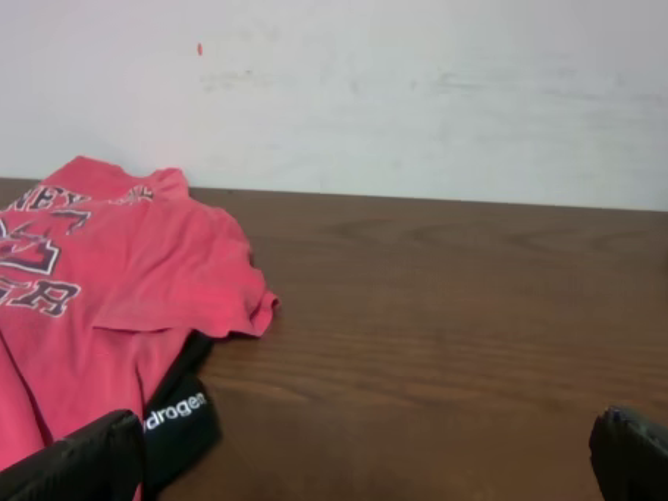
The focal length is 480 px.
[INFO] the T-shirt seen at (x=49, y=316) z-depth: 13.3 in
[INFO] left or right the T-shirt seen at (x=49, y=316): Left
